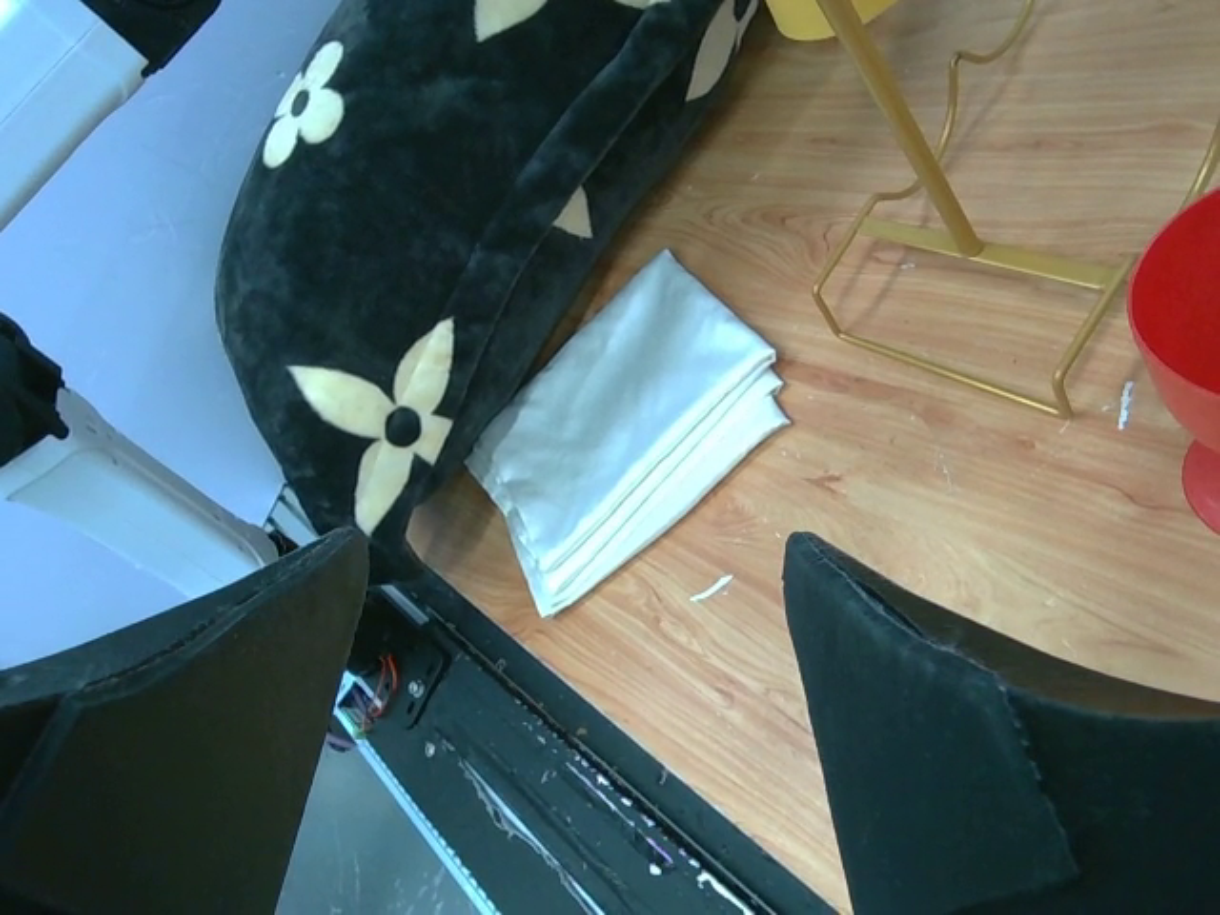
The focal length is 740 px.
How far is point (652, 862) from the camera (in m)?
0.44
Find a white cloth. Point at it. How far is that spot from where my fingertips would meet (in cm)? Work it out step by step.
Where the fingertips would meet: at (572, 550), depth ≈ 14.9 cm
White cloth: at (654, 401), depth ≈ 54.6 cm
Ahead = object depth − fingertip depth = 54.6 − 14.9 = 39.7 cm
Right of the fingertips ≈ 4.3 cm
Down from the fingertips ≈ -5.7 cm
Total distance = √(ahead² + right² + down²) = √(39.7² + 4.3² + (-5.7)²) = 40.3 cm
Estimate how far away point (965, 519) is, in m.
0.40
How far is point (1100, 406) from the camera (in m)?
0.37
